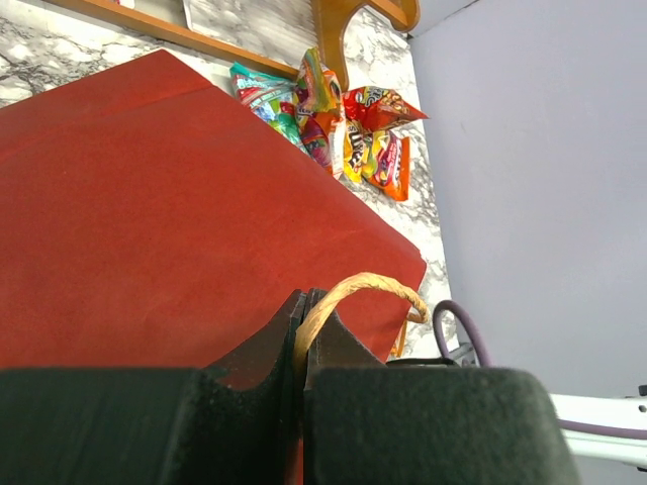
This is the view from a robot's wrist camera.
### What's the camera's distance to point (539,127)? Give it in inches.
About 31.1 inches.

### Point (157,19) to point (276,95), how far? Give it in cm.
15.1 centimetres or so.

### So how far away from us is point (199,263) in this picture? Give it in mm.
Estimated at 214 millimetres.

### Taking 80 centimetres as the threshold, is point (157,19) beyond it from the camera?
no

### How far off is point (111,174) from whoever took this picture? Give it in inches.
About 9.1 inches.

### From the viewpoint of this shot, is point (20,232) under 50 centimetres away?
yes

